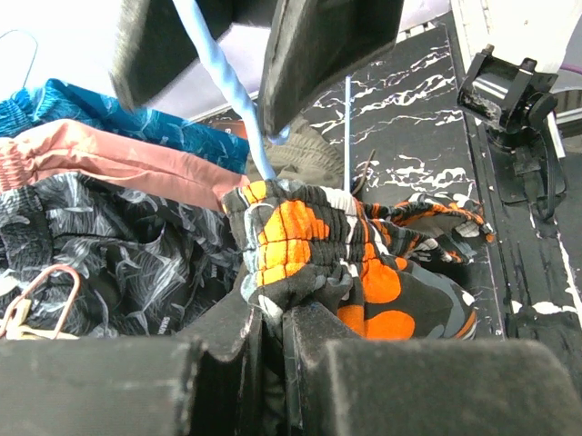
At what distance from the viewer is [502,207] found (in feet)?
1.657

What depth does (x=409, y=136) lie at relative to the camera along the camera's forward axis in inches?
23.78

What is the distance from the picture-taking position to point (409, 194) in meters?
0.572

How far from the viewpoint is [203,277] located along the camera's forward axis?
57.6 cm

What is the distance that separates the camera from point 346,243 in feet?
0.390

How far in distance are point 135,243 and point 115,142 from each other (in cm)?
12.9

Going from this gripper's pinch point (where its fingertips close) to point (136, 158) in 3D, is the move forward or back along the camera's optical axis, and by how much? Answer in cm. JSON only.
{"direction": "forward", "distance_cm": 33.0}

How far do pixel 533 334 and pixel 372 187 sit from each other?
0.925 ft

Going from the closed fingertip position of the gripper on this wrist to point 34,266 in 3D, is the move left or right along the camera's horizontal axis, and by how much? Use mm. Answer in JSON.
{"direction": "left", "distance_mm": 265}

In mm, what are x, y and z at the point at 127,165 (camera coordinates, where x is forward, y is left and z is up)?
(468, 197, 63)

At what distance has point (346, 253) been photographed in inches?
4.58

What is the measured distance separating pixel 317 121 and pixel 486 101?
1.064 feet

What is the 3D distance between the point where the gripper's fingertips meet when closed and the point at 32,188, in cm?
31.8

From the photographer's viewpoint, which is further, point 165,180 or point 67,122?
point 165,180

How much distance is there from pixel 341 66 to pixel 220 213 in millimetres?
460

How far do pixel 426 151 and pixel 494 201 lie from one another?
0.121 metres

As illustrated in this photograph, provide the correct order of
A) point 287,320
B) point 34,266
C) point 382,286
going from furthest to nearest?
point 34,266 → point 382,286 → point 287,320

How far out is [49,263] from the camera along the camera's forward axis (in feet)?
1.334

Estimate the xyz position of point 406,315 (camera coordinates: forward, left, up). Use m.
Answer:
(0.134, -0.039, -0.033)

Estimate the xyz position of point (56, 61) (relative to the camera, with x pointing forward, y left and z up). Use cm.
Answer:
(75.7, 46.2, 31.0)

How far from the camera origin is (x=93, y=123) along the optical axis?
1.587ft

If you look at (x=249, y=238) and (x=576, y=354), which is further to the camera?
(x=576, y=354)

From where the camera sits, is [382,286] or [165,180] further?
[165,180]

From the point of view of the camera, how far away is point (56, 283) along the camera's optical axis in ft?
1.386

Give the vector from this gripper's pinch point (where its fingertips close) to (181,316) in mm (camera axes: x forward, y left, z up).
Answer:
(390, 145, -118)

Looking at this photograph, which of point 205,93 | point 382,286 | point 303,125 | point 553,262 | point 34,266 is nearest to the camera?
point 382,286

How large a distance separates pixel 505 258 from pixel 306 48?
46.9 cm
